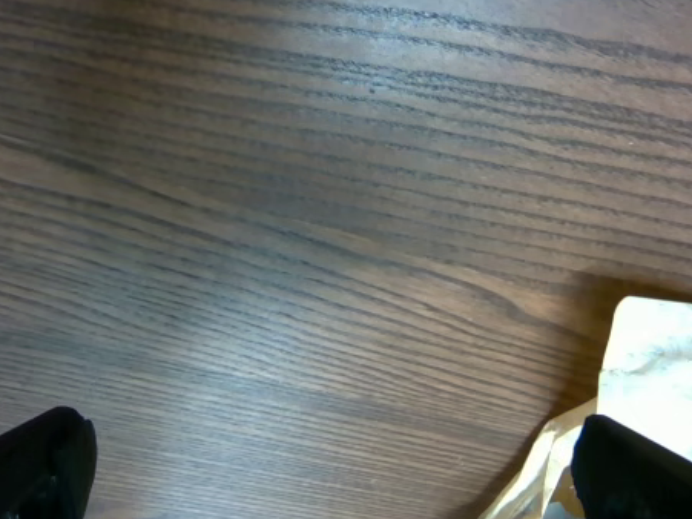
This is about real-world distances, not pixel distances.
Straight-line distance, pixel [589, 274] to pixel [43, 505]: 20 cm.
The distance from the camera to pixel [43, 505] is 8 cm.
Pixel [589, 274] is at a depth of 20 cm.
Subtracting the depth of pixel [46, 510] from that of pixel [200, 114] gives 7 cm.
